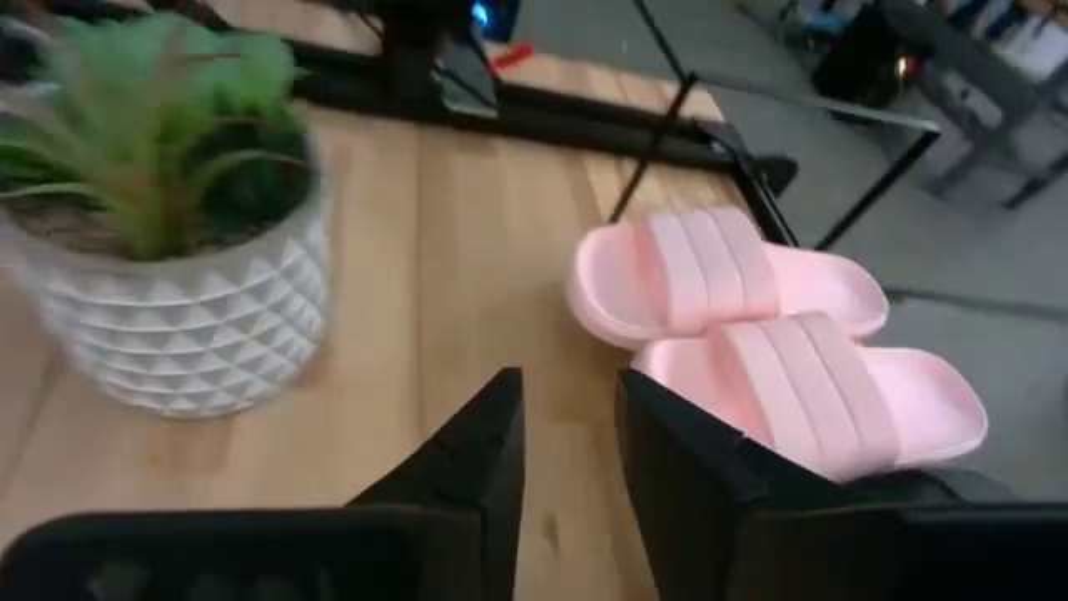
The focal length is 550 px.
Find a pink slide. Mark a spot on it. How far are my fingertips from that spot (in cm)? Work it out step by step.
Where the fingertips would meet: at (583, 391), depth ≈ 10.9 cm
Pink slide: at (858, 409), depth ≈ 28.4 cm
Forward = object depth − fingertip depth = 28.4 − 10.9 = 17.5 cm
Right of the fingertips ≈ 16.1 cm
Down from the fingertips ≈ 4.0 cm
Distance = √(forward² + right² + down²) = √(17.5² + 16.1² + 4.0²) = 24.1 cm
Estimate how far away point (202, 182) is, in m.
0.205
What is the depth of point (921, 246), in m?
2.435
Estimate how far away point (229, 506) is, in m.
0.270
